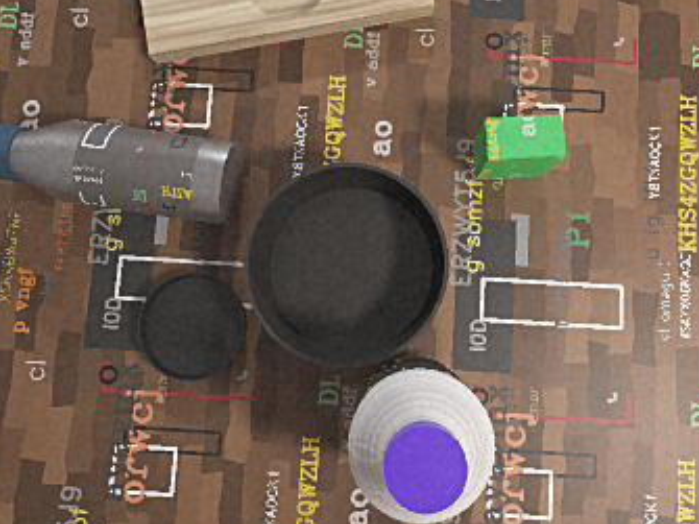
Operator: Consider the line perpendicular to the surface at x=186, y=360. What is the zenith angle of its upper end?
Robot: 0 degrees
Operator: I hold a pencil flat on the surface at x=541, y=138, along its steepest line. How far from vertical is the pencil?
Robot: 90 degrees
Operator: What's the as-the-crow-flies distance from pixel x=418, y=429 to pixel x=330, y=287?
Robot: 147 millimetres
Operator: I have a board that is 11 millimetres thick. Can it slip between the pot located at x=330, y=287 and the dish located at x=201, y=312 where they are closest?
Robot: Yes
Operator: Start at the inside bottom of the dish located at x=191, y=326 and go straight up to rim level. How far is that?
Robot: 8 millimetres
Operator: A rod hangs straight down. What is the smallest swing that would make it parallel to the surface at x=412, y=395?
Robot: 33 degrees
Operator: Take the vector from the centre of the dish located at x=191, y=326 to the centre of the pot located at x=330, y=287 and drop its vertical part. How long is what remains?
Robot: 92 millimetres
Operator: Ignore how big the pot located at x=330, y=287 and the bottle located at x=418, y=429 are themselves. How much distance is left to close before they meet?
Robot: 5 millimetres
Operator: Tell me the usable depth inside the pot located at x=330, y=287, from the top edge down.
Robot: 40 millimetres
